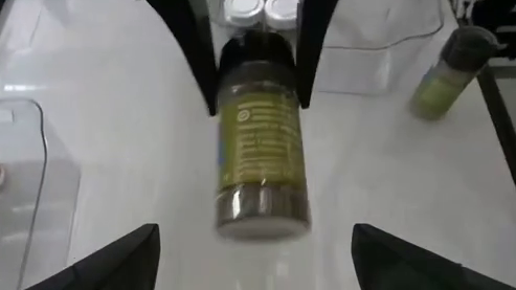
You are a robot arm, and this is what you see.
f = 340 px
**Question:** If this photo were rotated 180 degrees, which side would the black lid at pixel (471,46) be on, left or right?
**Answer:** left

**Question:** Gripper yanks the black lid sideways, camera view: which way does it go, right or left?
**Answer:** left

